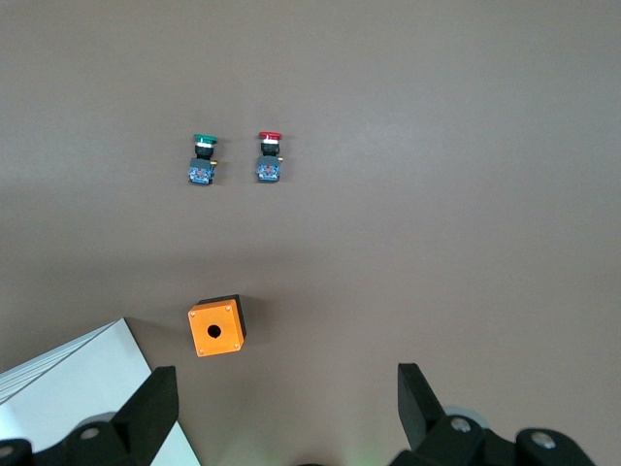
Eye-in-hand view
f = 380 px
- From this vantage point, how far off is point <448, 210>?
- Point <448, 210> sits 63.9 cm from the camera.
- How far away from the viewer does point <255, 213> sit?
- Point <255, 213> has a depth from the camera of 64.1 cm.
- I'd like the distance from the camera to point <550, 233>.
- The picture puts point <550, 233> at a depth of 64.3 cm.
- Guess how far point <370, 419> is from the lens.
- The camera is separated from point <370, 419> by 69.2 cm.
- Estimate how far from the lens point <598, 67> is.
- In camera coordinates, point <598, 67> has a depth of 60.5 cm.
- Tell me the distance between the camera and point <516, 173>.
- The camera sees point <516, 173> at a depth of 63.0 cm.
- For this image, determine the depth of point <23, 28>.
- Point <23, 28> sits 60.2 cm from the camera.
